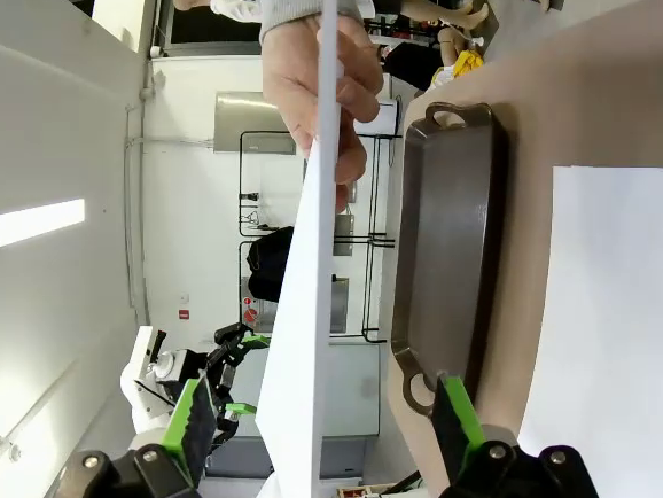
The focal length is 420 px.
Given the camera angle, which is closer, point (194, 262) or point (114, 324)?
point (114, 324)

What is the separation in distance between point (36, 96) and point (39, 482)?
254.1cm

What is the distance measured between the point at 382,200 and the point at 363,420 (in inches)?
102.59

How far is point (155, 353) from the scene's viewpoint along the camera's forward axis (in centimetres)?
53.1

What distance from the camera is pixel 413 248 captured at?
0.666 metres

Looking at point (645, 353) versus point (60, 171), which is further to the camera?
point (60, 171)

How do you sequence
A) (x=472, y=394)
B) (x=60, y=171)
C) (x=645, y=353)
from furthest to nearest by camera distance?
(x=60, y=171) > (x=472, y=394) > (x=645, y=353)

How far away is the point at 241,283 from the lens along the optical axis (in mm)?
4358

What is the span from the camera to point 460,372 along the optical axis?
1.570 feet

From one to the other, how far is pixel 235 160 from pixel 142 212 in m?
1.175

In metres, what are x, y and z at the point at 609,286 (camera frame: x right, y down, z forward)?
(0.192, 0.024, 0.240)

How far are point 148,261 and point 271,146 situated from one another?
182.9 cm

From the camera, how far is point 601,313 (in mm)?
247

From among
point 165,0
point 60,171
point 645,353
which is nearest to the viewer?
point 645,353

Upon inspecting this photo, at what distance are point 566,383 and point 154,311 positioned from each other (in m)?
4.674

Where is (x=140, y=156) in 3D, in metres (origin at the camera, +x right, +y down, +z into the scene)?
(-2.014, -0.992, 4.000)

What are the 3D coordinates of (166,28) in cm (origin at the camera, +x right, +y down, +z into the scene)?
(-177.0, -242.3, 382.2)

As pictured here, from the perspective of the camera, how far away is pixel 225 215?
4.198 metres

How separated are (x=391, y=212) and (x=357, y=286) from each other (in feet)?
2.944

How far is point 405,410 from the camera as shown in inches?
27.43

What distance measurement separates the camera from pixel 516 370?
35.8 centimetres

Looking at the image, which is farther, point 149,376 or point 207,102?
point 207,102

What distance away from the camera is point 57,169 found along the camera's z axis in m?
2.492
